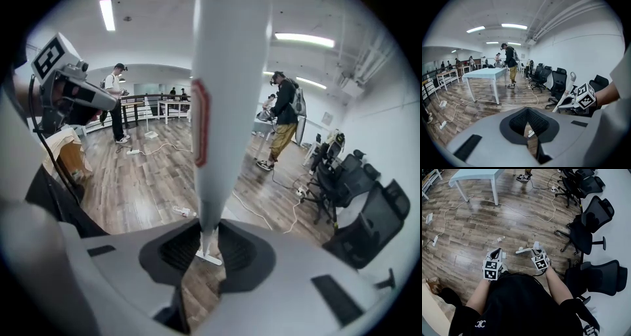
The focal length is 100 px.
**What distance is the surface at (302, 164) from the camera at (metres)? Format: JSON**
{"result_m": 2.30}

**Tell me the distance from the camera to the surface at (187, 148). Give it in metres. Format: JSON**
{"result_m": 1.87}

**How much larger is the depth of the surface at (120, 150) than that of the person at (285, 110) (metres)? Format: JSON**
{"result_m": 0.40}

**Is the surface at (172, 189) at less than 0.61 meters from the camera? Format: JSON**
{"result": false}

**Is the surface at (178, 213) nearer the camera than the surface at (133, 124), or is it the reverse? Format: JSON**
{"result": "surface at (178, 213)"}

